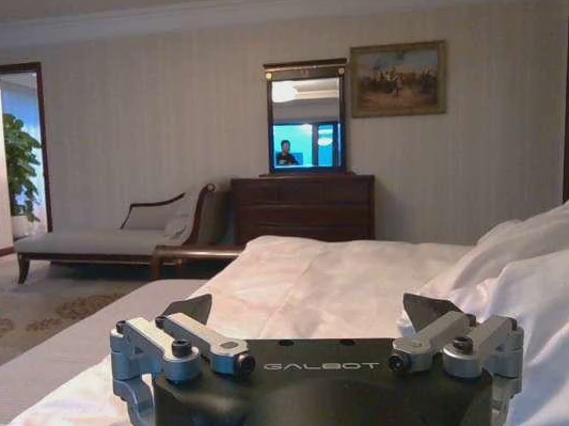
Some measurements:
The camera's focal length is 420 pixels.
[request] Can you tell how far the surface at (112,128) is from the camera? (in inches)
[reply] 156.1 inches, roughly.
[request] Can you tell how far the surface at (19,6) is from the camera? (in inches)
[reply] 142.3 inches, roughly.
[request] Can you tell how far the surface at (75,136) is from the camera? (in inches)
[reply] 158.8 inches, roughly.
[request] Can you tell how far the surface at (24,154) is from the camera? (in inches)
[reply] 188.3 inches, roughly.
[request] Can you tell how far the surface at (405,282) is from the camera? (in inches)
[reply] 45.3 inches, roughly.
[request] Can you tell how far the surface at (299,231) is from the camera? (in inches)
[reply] 130.2 inches, roughly.
